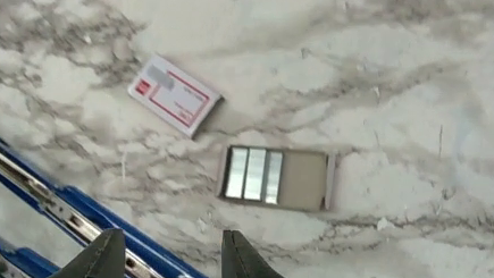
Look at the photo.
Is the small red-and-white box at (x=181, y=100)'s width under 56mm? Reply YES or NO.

YES.

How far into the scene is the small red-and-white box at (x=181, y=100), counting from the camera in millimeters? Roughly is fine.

370mm.

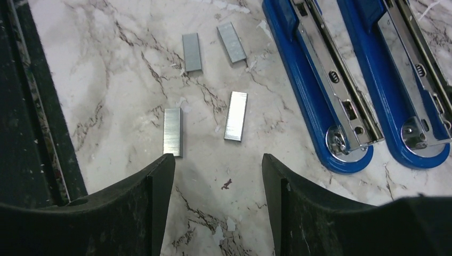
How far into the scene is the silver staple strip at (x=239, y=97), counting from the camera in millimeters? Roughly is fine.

170mm.

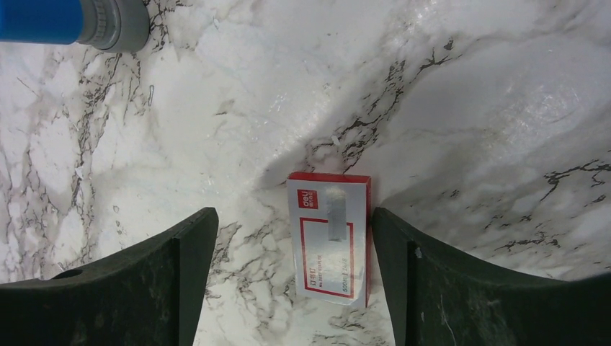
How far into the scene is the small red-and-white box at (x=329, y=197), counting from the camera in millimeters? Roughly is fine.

146mm.

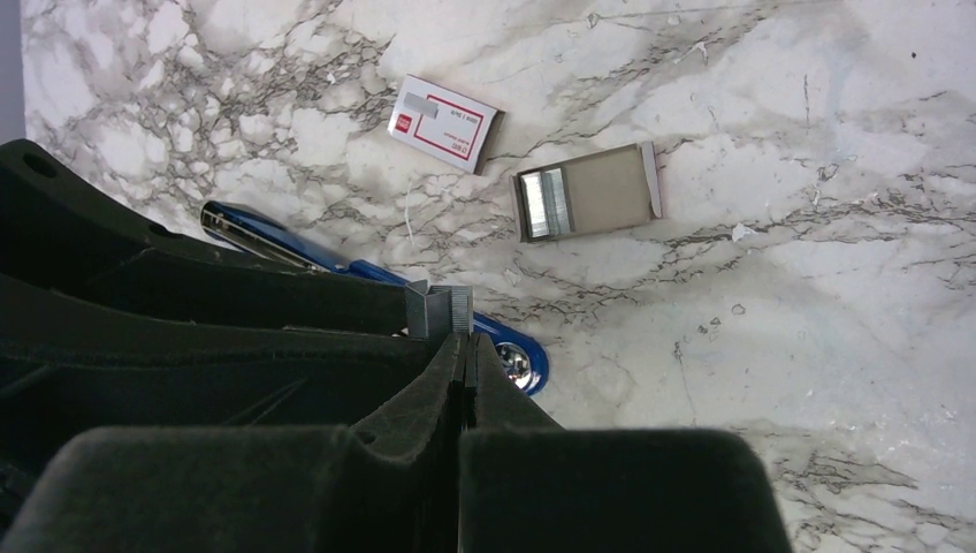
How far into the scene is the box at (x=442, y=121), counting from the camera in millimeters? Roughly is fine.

296mm.

